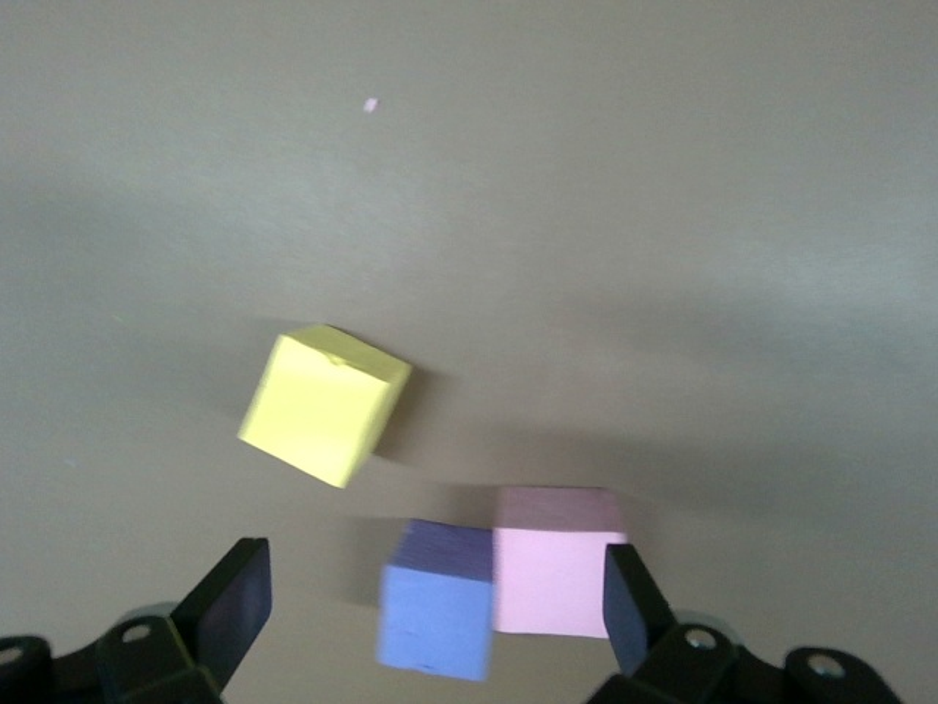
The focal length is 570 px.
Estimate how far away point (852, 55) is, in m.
0.293
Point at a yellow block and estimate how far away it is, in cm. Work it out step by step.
Position in the image: (327, 395)
Edge pixels: (292, 464), (353, 337)
Apparent span = √((353 − 292)² + (464 − 337)²) = 141 px
True span ≈ 7.8 cm
Depth = focal length × true span / apparent span = 570 × 7.8 / 141 = 31.5 cm
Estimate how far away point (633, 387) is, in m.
0.332
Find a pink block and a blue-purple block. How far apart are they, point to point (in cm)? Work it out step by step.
Pink block: at (554, 531), depth ≈ 29.4 cm
Blue-purple block: at (437, 590), depth ≈ 30.6 cm
Difference across the image ≈ 7.1 cm
Depth difference = 30.6 − 29.4 = 1.2 cm
Total distance = √(difference across the image² + depth difference²) = √(7.1² + 1.2²) = 7.2 cm
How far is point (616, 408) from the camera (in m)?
0.335
